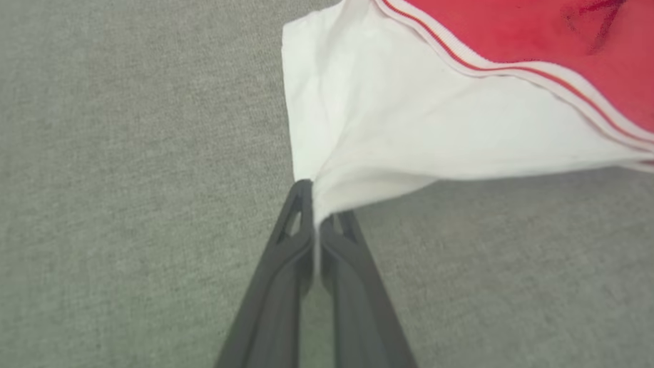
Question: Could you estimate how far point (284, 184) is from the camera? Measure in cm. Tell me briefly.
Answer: The range from the camera to point (284, 184) is 14.5cm.

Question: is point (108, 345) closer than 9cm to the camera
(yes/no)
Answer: no

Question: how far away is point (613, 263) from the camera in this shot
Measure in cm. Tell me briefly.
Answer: From the lens, point (613, 263) is about 13.1cm away.

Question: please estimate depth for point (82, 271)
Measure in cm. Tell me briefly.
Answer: Along the camera's viewing axis, point (82, 271) is 13.1cm out.

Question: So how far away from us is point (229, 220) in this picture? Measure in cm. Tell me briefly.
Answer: The estimated depth of point (229, 220) from the camera is 13.8cm.

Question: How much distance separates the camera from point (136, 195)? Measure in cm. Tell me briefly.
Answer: From the viewpoint of this photo, point (136, 195) is 14.4cm away.

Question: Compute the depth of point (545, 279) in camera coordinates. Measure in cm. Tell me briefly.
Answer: Point (545, 279) sits 12.9cm from the camera.

